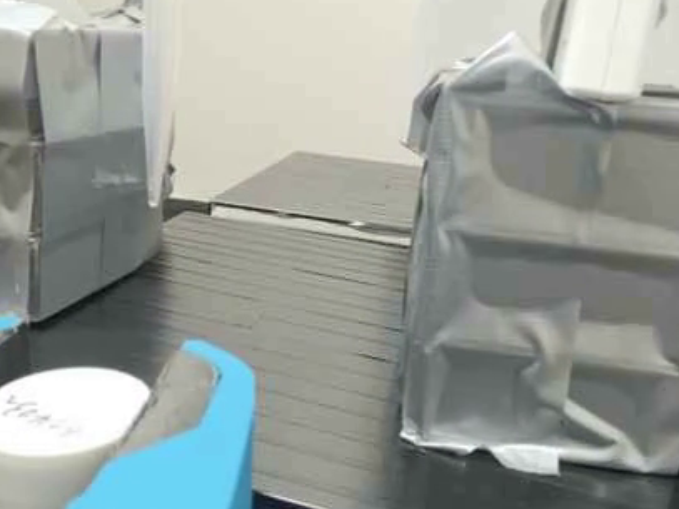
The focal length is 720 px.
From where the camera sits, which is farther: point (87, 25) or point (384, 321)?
point (384, 321)

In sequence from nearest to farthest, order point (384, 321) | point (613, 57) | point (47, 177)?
point (613, 57), point (47, 177), point (384, 321)

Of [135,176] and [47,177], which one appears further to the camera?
[135,176]

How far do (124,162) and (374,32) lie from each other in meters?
0.705

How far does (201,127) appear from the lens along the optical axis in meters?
1.064

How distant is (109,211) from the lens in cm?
31.3

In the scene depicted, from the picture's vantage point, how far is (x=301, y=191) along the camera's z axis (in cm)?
57.2

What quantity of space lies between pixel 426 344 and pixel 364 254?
0.634 ft

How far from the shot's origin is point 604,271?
0.211 m

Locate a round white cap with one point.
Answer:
(57, 424)

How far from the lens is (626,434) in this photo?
224mm

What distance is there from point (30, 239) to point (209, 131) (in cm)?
81.1

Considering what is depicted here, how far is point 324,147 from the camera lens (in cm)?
101.9

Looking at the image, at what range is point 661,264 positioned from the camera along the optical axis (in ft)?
0.685

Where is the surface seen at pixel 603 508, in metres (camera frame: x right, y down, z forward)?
(0.074, 0.072, 0.206)

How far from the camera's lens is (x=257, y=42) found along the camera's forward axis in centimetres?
100.5

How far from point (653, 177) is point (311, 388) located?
0.129 metres

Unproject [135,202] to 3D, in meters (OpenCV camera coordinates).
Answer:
(-0.093, -0.024, 0.332)
